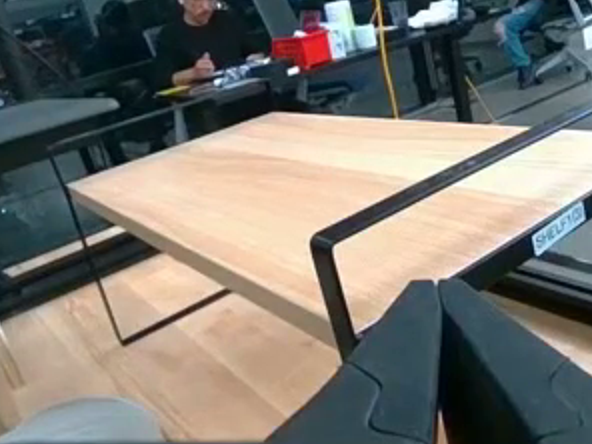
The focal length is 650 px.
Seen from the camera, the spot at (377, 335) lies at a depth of 8.2 centimetres.
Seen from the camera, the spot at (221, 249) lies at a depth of 30.6 centimetres.
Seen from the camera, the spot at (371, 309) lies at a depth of 21.1 centimetres.
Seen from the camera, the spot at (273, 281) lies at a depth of 25.5 centimetres.
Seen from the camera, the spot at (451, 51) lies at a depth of 336.0 centimetres.
